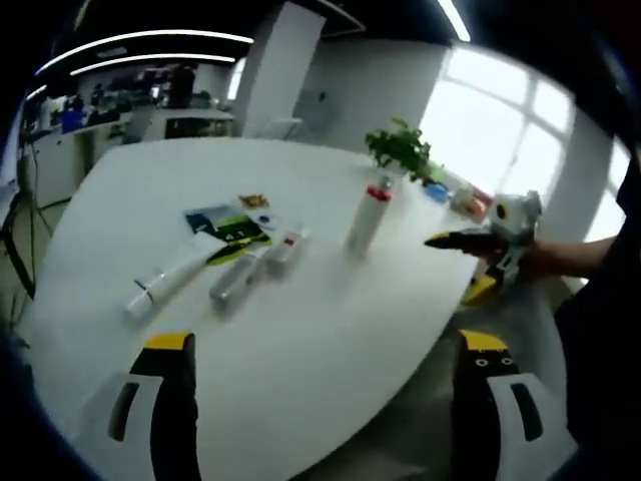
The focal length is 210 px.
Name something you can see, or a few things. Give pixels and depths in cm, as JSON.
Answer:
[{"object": "round white bench", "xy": [331, 331], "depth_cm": 25.2}, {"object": "leafy potted plant", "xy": [403, 150], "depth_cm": 93.1}]

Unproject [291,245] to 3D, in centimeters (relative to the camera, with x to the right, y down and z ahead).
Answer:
(-5.2, 0.8, 32.5)

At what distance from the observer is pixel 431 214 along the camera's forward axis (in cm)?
82.1

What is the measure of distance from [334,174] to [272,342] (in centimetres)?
72.9

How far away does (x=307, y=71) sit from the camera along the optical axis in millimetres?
3059

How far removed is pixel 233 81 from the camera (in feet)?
12.96

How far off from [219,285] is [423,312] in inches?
12.42

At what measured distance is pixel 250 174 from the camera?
589mm

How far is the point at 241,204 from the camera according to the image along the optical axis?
433 mm

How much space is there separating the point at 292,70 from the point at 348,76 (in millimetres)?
886

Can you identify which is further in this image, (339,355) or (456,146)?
(456,146)

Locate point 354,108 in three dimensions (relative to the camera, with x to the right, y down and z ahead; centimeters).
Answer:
(41.7, -191.9, 269.4)

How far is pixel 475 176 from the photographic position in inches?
74.22

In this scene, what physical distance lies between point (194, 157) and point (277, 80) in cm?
249.9

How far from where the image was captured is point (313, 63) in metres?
2.94

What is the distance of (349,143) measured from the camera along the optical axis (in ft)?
9.58

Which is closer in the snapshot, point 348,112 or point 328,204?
point 328,204

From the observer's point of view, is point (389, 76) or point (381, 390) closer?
point (381, 390)
